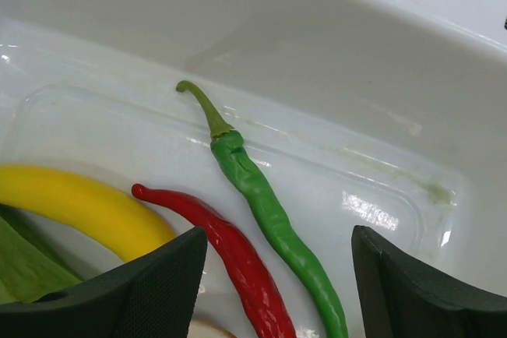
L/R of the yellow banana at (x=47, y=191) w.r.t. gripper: Left.
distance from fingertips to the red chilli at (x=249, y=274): 9 cm.
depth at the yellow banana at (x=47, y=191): 21 cm.
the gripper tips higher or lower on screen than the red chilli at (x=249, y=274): Higher.
